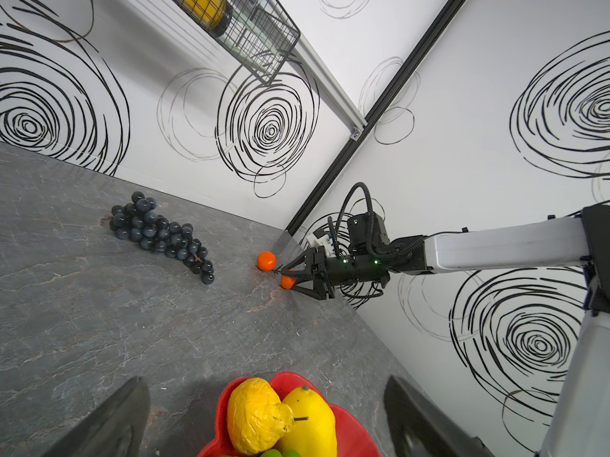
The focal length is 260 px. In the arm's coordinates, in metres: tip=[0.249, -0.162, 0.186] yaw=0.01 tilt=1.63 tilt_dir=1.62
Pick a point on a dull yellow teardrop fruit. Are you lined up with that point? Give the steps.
Dull yellow teardrop fruit: pixel (260, 418)
Spot straight below the gripper: below the picture
Gap right in the picture: about 0.072 m
Gap up in the picture: about 0.082 m
Picture right, in the arm's axes = (cos(yaw), sin(yaw)) = (cos(0.01), sin(0.01)) = (1.000, 0.010)
Picture up, in the arm's axes = (-sin(yaw), cos(yaw)) = (-0.010, 1.000)
Move = gap right * picture right + gap up * picture up = 0.072 * (1.000, 0.010) + 0.082 * (-0.010, 1.000) = (0.071, 0.083) m
Target = tip + move = (0.249, -0.162) + (0.071, 0.083) = (0.320, -0.079) m
Length of the move = sqrt(0.071^2 + 0.083^2) = 0.109 m
Lined up (within 0.02 m)? 0.109 >= 0.02, so no
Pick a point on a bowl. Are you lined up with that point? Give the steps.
Bowl: pixel (357, 450)
Spot straight below the gripper: below the picture
Gap right in the picture: about 0.228 m
Gap up in the picture: about 0.126 m
Picture right, in the arm's axes = (cos(yaw), sin(yaw)) = (cos(0.01), sin(0.01)) = (1.000, 0.010)
Picture up, in the arm's axes = (-sin(yaw), cos(yaw)) = (-0.010, 1.000)
Move = gap right * picture right + gap up * picture up = 0.228 * (1.000, 0.010) + 0.126 * (-0.010, 1.000) = (0.227, 0.128) m
Target = tip + move = (0.249, -0.162) + (0.227, 0.128) = (0.476, -0.034) m
Length of the move = sqrt(0.227^2 + 0.128^2) = 0.261 m
Lined up (within 0.02 m)? 0.261 >= 0.02, so no
